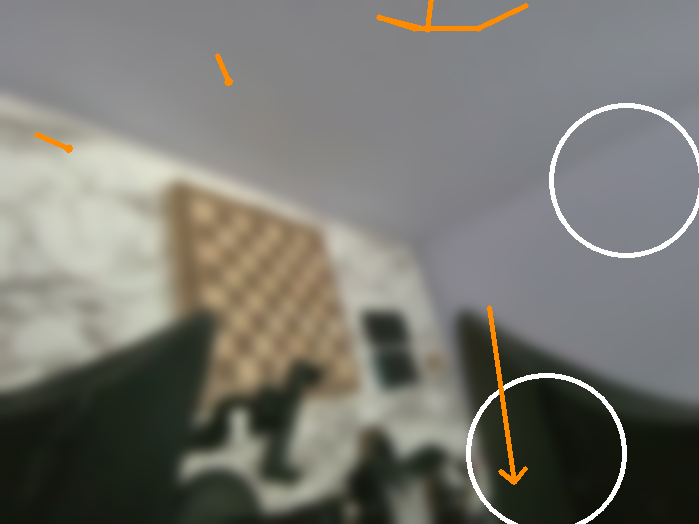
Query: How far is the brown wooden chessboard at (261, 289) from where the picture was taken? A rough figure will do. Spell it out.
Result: fifty-eight centimetres
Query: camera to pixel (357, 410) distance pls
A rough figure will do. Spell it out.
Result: sixty-seven centimetres
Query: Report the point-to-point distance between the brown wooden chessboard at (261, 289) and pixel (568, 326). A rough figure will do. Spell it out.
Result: sixty-nine centimetres
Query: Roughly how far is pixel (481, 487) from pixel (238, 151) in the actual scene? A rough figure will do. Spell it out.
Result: fifty-seven centimetres
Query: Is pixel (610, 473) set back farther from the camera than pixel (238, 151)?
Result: no
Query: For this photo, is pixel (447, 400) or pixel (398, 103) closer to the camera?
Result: pixel (398, 103)
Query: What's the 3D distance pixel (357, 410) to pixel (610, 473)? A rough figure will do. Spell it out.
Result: sixty-four centimetres
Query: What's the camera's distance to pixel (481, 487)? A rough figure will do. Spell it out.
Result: fifty-six centimetres
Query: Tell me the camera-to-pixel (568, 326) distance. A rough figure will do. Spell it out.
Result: ninety-two centimetres
